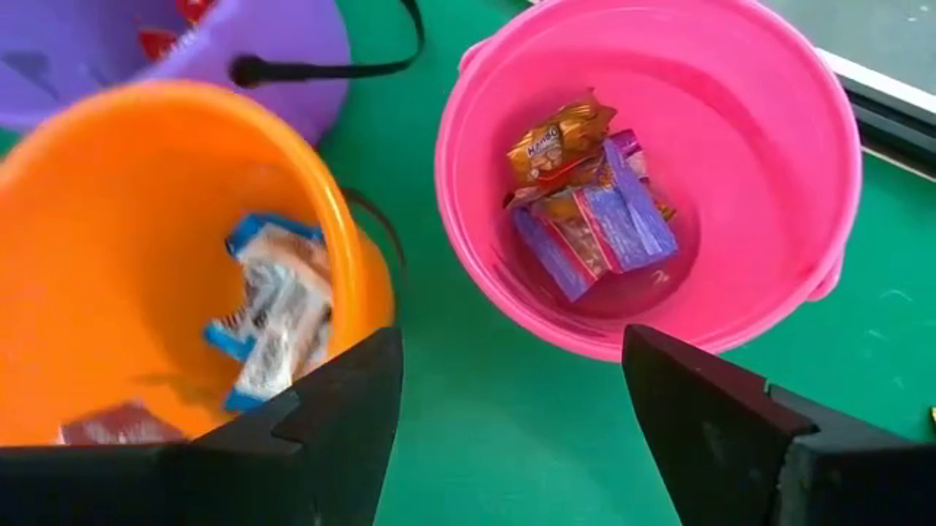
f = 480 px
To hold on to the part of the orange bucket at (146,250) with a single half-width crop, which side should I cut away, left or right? Right.
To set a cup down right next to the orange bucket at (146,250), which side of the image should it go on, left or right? Left.
